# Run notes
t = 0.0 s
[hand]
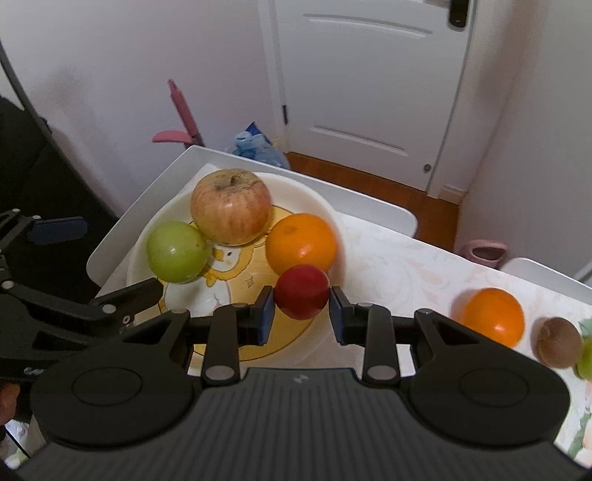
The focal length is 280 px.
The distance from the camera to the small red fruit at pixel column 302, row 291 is 13.3 cm.
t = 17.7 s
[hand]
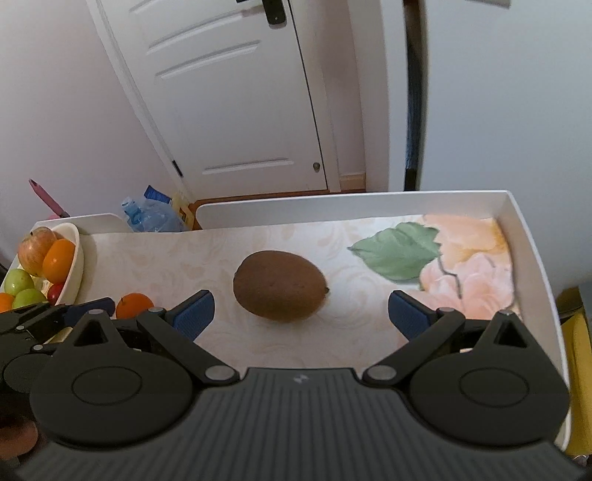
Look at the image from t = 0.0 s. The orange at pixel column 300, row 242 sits 20.9 cm from the camera.
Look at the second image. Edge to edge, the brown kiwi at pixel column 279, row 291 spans 6.4 cm.
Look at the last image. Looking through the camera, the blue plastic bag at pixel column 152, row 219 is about 88.2 cm away.
